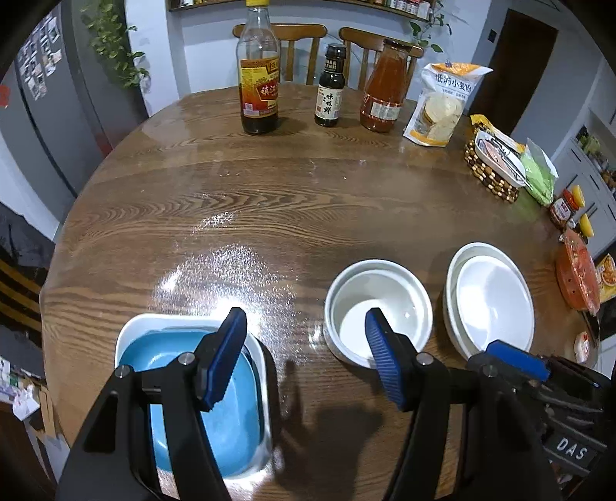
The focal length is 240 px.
The real-world distance between the spot at pixel 266,299 and the spot at pixel 333,266 is approximately 0.08 meters.
The real-world distance between the spot at pixel 158,145 and the spot at pixel 190,303 is approximately 0.32 meters.
The real-world distance between the spot at pixel 357,234 and the spot at pixel 283,380 is approximately 0.17 meters.
When the spot at pixel 283,380 and the spot at pixel 333,266 are compared by camera distance, the farther is the spot at pixel 333,266.
The estimated depth of the spot at pixel 158,145 from the camera is 0.34 meters.
Seen from the camera, of the spot at pixel 266,299 and the spot at pixel 357,234 the further one is the spot at pixel 357,234.
Of the pair the spot at pixel 190,303 and the spot at pixel 317,120, the one farther out is the spot at pixel 317,120.
